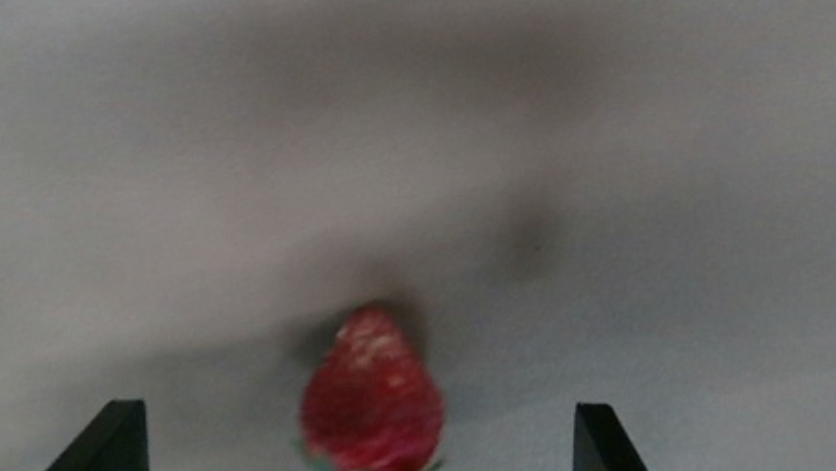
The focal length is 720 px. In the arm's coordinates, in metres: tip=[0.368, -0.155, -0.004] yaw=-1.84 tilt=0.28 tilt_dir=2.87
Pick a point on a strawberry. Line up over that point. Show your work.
Strawberry: pixel (371, 416)
Going straight down, the gripper lands at: (362, 418)
Gap right in the picture ≈ 0.003 m
Gap up in the picture ≈ 0.015 m
Picture right, in the arm's axes = (cos(yaw), sin(yaw)) = (cos(-1.84), sin(-1.84)) = (-0.266, -0.964)
Picture up, in the arm's axes = (-sin(yaw), cos(yaw)) = (0.964, -0.266)
Move = gap right * picture right + gap up * picture up = 0.003 * (-0.266, -0.964) + 0.015 * (0.964, -0.266) = (0.014, -0.007) m
Target = tip + move = (0.368, -0.155) + (0.014, -0.007) = (0.382, -0.162) m
Length of the move = sqrt(0.014^2 + (-0.007)^2) = 0.016 m
Lined up already (within 0.02 m)? 0.016 < 0.02, so yes
